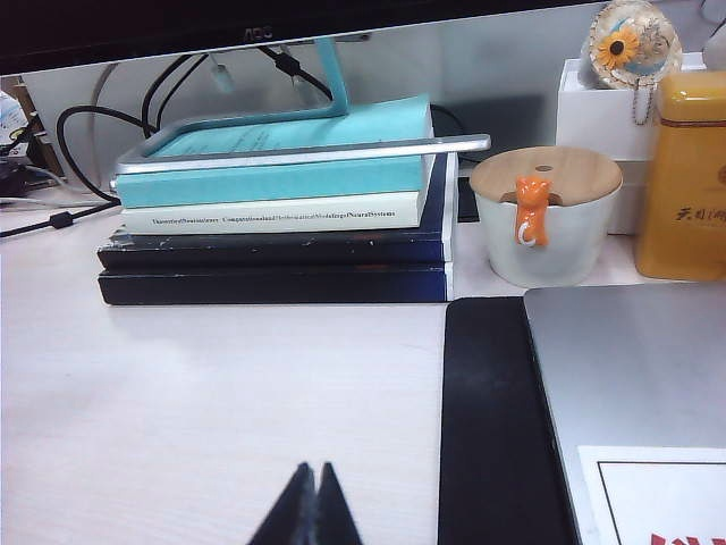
In gripper-forward terms, how far away is the laptop located at [635, 392] from the tips?
about 0.134 metres
Identify whether the white cup located at [550, 223] is left or right of the gripper in the image.
right
gripper pushed 0.53 metres where it points... still short of the white cup located at [550, 223]?
no
If the gripper were to line up with the laptop located at [635, 392], would it shift left or right?
right
